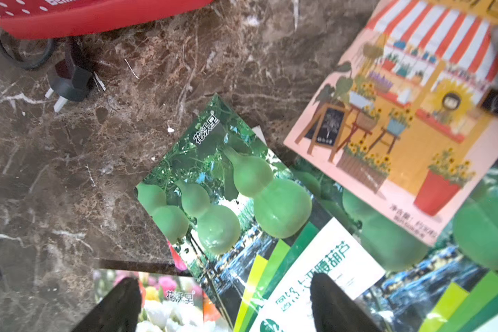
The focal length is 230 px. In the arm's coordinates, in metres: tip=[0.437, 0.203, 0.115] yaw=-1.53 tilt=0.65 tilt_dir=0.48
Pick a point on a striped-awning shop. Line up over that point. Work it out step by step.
Striped-awning shop: pixel (448, 33)
Where the gripper would land: (261, 237)
Offset right in the image ≈ 0.127 m
Offset up in the image ≈ 0.133 m
Image right, in the arm's axes = (cos(yaw), sin(yaw)) = (cos(-1.53), sin(-1.53)) = (0.041, -0.999)
Image up, in the arm's axes = (-sin(yaw), cos(yaw)) = (0.999, 0.041)
Move = offset right * image right + offset up * image up = 0.127 * (0.041, -0.999) + 0.133 * (0.999, 0.041) = (0.138, -0.121) m
Target = tip + move = (0.437, 0.203) + (0.138, -0.121) = (0.575, 0.082) m
Length of the move = sqrt(0.138^2 + (-0.121)^2) = 0.184 m
Lined up to begin with (within 0.02 m)? 0.184 >= 0.02, so no
